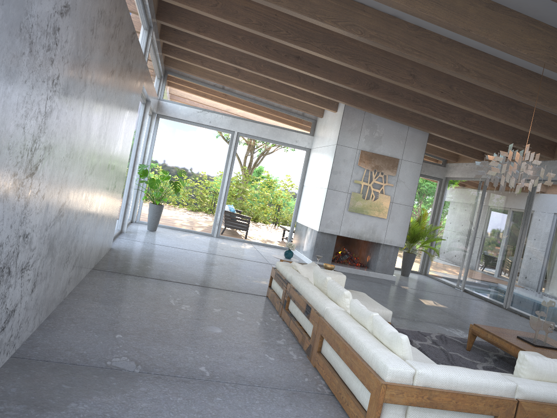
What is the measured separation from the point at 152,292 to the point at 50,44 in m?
3.43

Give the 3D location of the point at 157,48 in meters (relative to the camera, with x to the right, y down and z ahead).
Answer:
(-2.22, -2.94, 8.86)

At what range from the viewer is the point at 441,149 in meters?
12.5

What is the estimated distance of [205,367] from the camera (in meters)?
3.73

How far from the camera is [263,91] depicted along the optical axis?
11.5 meters

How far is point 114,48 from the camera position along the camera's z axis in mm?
4726

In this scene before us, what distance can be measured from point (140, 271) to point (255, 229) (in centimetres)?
590

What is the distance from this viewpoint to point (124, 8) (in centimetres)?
483

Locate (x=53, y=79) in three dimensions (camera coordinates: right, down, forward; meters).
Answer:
(-1.38, -0.80, 2.97)

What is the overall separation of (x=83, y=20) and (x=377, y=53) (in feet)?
16.2

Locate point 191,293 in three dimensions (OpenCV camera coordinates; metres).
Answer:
(-1.07, 1.04, 5.93)

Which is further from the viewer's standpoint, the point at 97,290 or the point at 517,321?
the point at 517,321

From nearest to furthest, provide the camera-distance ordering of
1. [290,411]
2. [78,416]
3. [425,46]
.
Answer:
1. [78,416]
2. [290,411]
3. [425,46]

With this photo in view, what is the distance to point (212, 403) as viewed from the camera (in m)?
3.16

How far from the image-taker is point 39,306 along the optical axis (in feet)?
12.3

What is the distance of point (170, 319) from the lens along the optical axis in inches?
187

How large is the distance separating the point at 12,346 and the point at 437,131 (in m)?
8.94

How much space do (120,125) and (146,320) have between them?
2754mm

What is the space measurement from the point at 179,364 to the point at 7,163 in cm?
197

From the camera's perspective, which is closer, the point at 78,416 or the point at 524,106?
the point at 78,416

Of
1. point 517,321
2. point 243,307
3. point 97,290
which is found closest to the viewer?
point 97,290

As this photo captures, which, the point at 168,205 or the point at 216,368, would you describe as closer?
the point at 216,368

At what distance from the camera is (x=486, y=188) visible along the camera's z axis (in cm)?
1141
